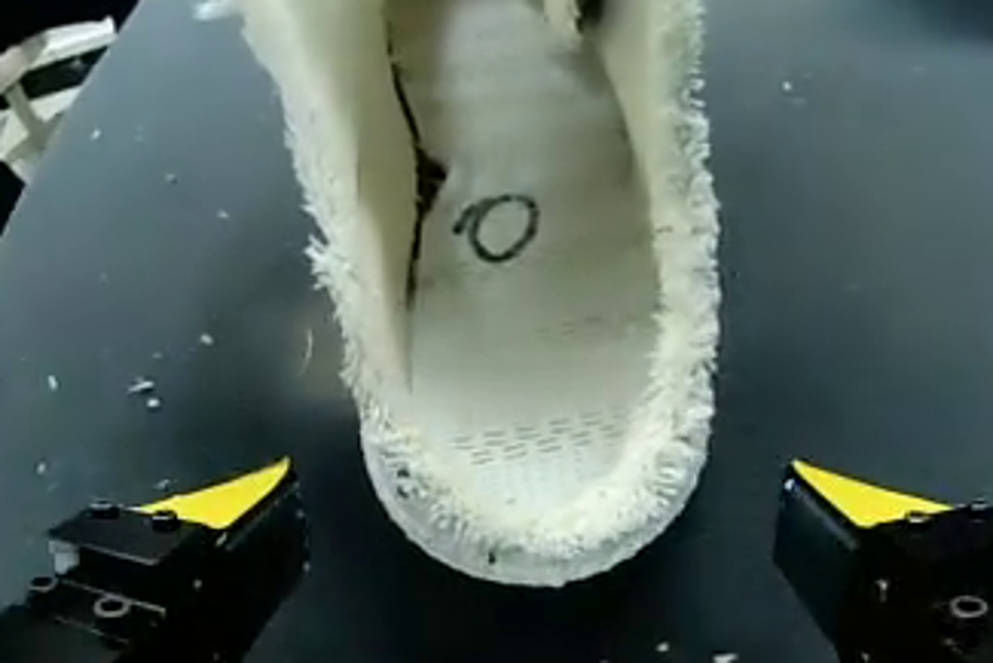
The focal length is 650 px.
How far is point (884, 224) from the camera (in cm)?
18.9
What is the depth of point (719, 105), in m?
0.225
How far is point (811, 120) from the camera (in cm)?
22.0
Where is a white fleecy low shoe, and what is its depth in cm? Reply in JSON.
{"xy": [487, 319], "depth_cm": 15.8}
